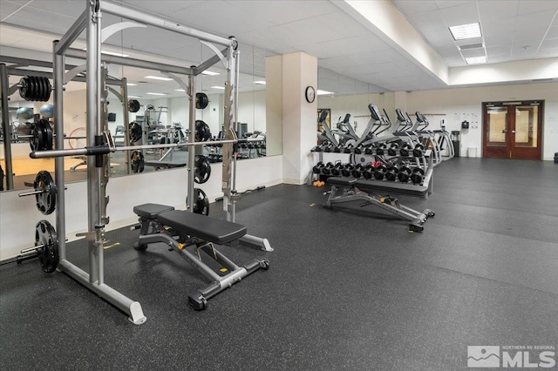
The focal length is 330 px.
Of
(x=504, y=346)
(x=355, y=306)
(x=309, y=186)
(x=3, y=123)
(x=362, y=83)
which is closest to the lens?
(x=504, y=346)

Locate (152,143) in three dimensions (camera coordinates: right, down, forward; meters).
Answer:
(-1.68, -0.56, 4.42)

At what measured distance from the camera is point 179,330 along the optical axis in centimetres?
172

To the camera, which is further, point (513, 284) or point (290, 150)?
point (290, 150)

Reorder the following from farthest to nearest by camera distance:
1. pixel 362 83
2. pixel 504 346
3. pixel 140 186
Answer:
pixel 362 83 → pixel 140 186 → pixel 504 346

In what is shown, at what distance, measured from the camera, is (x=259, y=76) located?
6.20m

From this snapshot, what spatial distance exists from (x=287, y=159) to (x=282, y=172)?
250 millimetres

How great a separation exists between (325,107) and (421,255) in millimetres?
7373

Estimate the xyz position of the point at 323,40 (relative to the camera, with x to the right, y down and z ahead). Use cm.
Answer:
(66, -214, 493)

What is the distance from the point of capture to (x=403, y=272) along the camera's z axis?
7.84 ft

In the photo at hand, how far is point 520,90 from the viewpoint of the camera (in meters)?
10.0

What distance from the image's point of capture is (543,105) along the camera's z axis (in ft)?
32.1

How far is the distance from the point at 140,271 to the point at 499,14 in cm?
590

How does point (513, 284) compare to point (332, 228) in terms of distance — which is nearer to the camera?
point (513, 284)

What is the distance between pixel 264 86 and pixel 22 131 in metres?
4.25

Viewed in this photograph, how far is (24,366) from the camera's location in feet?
4.77

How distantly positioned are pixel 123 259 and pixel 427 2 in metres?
4.85

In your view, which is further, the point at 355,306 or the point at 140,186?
the point at 140,186

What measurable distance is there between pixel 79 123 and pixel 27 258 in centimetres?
123

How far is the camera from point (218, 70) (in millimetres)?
5297

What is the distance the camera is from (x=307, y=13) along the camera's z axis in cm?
381

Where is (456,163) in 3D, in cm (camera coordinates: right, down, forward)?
(498, -62, 940)

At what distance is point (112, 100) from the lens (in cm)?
372
